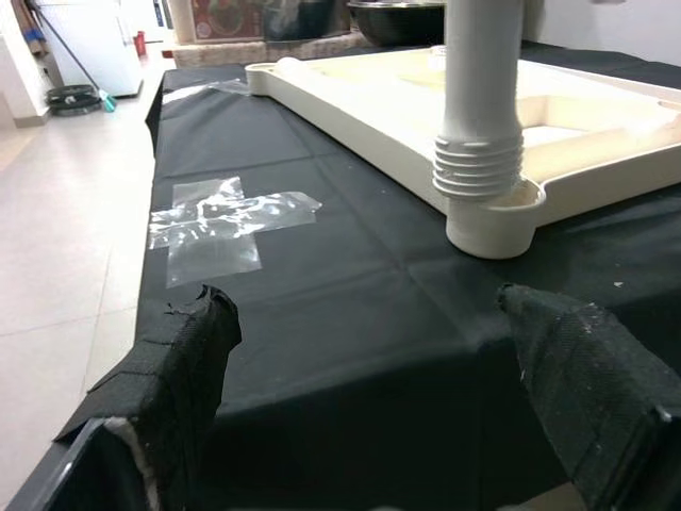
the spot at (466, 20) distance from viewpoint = 21.5 centimetres
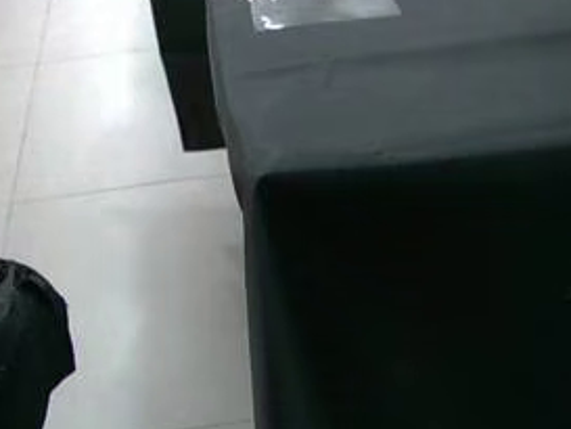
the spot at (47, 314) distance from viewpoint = 10.0 centimetres
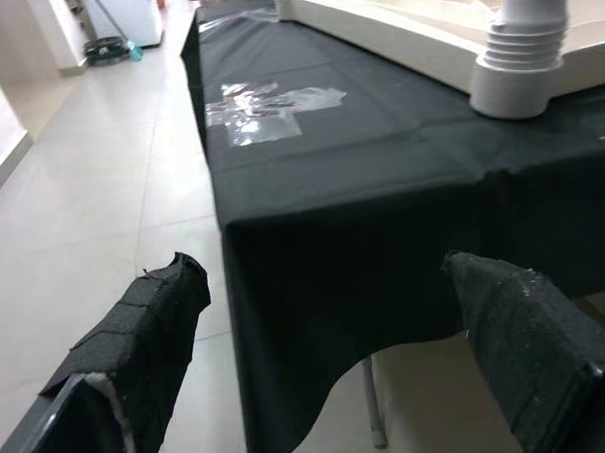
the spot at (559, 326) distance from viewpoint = 6.6 centimetres
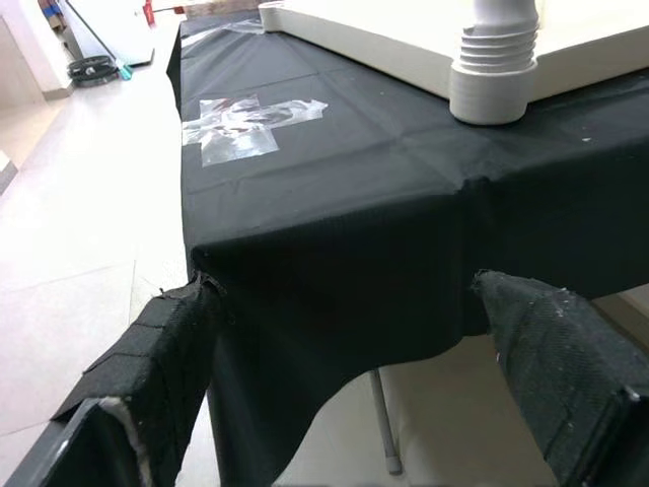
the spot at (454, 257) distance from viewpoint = 24.2 centimetres
